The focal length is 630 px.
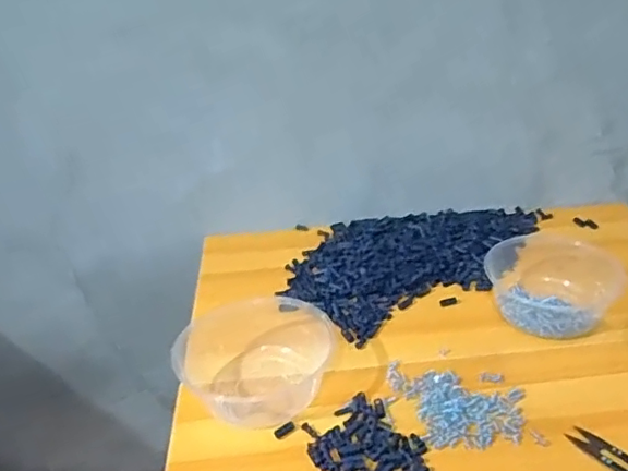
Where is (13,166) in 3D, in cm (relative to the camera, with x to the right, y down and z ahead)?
(-34.2, -7.7, 76.3)

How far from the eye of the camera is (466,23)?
0.709 metres

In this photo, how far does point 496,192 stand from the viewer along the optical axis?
81.7cm

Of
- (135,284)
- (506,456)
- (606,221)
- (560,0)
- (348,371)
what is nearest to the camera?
(506,456)

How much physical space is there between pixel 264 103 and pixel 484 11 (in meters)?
0.269

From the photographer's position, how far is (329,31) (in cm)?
71.9

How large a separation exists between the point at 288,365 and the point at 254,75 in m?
0.342

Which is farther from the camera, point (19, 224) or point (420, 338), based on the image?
point (19, 224)

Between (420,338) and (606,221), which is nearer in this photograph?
(420,338)

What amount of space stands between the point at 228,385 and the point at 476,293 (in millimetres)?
288

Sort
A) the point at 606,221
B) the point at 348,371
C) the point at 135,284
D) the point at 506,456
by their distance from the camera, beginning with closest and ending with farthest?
1. the point at 506,456
2. the point at 348,371
3. the point at 606,221
4. the point at 135,284

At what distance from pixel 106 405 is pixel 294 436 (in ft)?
1.727

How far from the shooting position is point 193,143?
2.591 feet

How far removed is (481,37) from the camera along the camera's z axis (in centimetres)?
71.7

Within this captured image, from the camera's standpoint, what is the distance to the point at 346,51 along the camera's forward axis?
2.397 ft

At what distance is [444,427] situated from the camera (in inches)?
20.25

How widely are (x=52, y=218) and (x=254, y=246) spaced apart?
0.806 ft

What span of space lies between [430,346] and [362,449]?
0.148 meters

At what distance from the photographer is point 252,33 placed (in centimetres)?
71.9

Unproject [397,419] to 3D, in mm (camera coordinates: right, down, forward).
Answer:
(73, 159, 529)

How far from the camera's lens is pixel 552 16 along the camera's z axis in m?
0.703

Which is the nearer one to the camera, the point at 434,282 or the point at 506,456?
the point at 506,456

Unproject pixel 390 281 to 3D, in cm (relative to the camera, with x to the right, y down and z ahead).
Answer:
(8.7, 5.3, 69.3)
